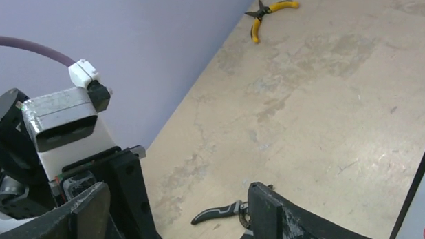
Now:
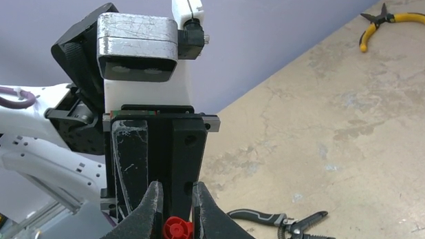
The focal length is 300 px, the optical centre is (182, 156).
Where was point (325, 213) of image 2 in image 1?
[271, 186]
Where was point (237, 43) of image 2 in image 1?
[151, 69]
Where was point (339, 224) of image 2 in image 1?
[284, 191]
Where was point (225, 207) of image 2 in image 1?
[191, 215]
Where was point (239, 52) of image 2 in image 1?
[156, 76]
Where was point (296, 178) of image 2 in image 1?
[239, 166]
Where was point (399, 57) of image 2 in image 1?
[284, 38]
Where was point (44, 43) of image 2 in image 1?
out of view
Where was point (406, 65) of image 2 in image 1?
[291, 43]
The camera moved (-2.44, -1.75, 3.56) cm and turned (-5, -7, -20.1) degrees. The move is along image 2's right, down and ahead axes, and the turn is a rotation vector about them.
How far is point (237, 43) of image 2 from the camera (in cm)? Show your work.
In image 1: (151, 69)
Lens distortion: small
Corrected for the turn = (151, 69) rotated by (5, 7, 20.1) degrees = (224, 41)
Disparity in x = 224 − 237 = -13 px
Pixels from centre = 224 − 182 = 42 px
Depth = (focal length × move right − pixels from centre × move ahead) / disparity = (300 × (-2.44) − 42 × 3.56) / (-13) = (-732 − 149.52) / (-13) = -881.52 / (-13) = 67.8 cm
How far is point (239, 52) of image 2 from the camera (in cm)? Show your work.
In image 1: (156, 76)
Lens distortion: small
Corrected for the turn = (156, 76) rotated by (5, 7, 20.1) degrees = (226, 50)
Disparity in x = 226 − 239 = -13 px
Pixels from centre = 226 − 182 = 44 px
Depth = (focal length × move right − pixels from centre × move ahead) / disparity = (300 × (-2.44) − 44 × 3.56) / (-13) = (-732 − 156.64) / (-13) = -888.64 / (-13) = 68.4 cm
